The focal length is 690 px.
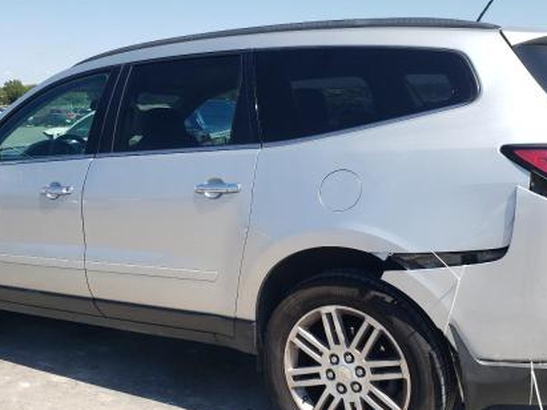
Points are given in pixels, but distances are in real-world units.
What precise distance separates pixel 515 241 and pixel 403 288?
47cm

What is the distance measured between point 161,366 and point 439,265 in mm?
2206

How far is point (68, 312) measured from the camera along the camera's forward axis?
401 centimetres

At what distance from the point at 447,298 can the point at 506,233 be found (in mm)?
343

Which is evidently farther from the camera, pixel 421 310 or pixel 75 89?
pixel 75 89

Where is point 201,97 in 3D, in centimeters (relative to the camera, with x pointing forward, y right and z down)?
(356, -37, -55)

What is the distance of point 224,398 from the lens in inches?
148

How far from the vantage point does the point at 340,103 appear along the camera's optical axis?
3061mm

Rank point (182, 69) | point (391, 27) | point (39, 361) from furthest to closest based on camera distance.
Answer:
point (39, 361), point (182, 69), point (391, 27)

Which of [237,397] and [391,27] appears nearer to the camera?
[391,27]

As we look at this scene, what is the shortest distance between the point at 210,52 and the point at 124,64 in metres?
0.60

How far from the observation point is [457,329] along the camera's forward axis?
8.82 ft

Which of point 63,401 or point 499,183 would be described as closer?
point 499,183

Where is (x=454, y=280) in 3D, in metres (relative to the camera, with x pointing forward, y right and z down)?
(2.66, 0.70, 0.29)

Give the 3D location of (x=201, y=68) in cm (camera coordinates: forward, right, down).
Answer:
(360, -37, -71)

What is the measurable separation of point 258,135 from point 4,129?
6.31ft

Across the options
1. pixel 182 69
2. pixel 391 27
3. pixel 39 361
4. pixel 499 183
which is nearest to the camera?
pixel 499 183

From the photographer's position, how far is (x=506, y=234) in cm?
257

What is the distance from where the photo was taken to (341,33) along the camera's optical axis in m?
3.15

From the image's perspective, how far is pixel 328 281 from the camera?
296 cm

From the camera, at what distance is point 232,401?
147 inches

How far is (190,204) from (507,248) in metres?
1.50

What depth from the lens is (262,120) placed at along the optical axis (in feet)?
10.7
